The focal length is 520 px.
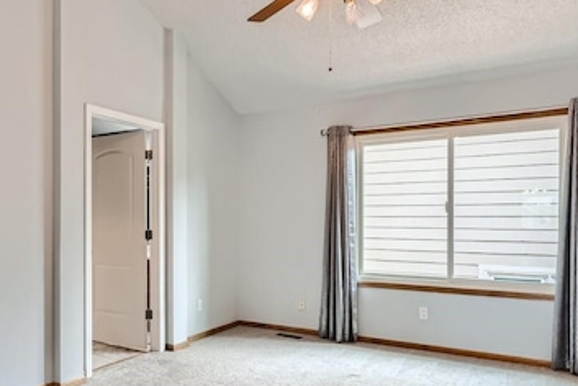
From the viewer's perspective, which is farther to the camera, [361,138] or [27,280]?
[361,138]

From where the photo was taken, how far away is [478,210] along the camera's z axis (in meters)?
4.97

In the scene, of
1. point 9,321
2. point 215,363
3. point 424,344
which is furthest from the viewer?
point 424,344

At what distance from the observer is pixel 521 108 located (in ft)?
15.8

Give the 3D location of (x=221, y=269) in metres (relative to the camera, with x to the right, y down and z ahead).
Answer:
(-0.75, 0.84, 5.61)

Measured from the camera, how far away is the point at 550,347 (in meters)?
4.59

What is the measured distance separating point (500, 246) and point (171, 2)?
3.54 m

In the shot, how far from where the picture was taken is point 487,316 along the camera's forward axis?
484cm

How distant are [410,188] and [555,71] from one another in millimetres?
1490

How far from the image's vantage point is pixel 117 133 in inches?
186

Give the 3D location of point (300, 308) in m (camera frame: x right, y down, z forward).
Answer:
(0.10, 1.24, 5.57)

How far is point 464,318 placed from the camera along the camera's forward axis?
16.2ft

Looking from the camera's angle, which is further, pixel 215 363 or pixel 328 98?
pixel 328 98

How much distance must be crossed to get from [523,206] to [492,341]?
119cm

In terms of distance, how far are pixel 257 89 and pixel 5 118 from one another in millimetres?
2762

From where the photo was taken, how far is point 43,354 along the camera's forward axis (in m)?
3.42

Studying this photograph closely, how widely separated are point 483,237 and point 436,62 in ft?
5.23

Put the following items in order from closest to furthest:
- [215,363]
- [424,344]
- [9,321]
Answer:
[9,321] < [215,363] < [424,344]

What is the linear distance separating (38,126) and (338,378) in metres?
2.91

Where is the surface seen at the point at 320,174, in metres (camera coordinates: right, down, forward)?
(0.29, -0.18, 5.53)

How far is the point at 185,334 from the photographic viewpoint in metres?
4.85

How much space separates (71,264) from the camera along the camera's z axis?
11.8 feet

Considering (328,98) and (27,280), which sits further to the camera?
(328,98)
